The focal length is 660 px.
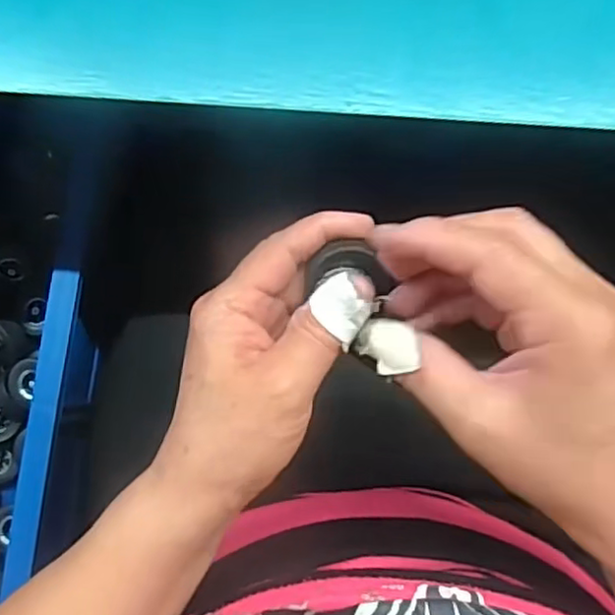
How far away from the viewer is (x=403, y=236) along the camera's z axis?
0.250 m

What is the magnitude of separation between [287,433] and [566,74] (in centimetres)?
18.5

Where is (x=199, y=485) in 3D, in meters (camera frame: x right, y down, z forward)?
(-0.044, 0.071, 0.254)

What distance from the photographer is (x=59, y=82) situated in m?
0.273

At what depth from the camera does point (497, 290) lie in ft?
0.775

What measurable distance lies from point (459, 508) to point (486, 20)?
0.241 m

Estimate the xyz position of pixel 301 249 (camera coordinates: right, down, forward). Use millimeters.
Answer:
(-4, -24, 285)

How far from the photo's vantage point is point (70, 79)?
274mm

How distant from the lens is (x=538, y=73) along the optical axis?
0.948 feet

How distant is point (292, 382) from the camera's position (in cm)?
25.4

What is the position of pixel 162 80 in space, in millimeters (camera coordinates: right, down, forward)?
(-62, -94, 275)

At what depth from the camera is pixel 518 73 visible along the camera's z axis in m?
0.289

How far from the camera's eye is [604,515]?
243mm

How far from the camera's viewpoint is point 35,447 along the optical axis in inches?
15.09

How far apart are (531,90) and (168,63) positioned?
0.150 metres
